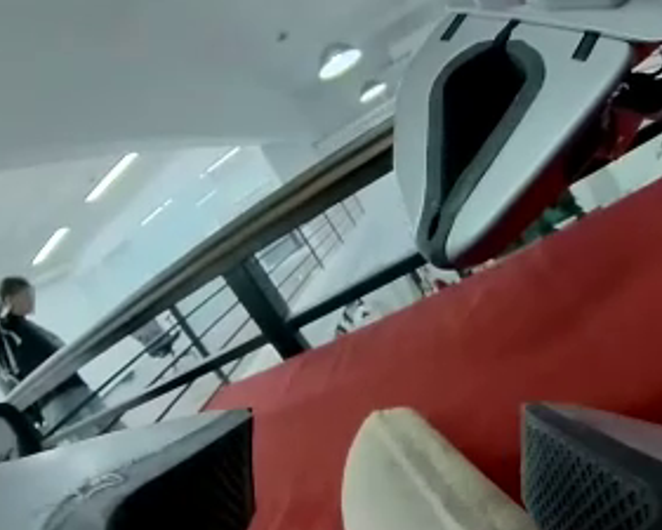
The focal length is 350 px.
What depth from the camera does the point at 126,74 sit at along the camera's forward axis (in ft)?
9.495

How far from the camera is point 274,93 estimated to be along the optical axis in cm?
529.9

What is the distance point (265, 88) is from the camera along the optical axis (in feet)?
16.556

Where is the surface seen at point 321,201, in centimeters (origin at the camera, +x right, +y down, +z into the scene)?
(-2.0, -12.8, 70.8)

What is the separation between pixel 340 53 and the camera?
13.108 feet

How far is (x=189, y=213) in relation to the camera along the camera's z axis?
253.34 inches

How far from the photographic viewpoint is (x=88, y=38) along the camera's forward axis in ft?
7.979

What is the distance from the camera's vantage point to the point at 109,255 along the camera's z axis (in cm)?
649.9

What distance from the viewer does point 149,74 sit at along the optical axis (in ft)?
10.287

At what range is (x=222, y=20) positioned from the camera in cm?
354.4
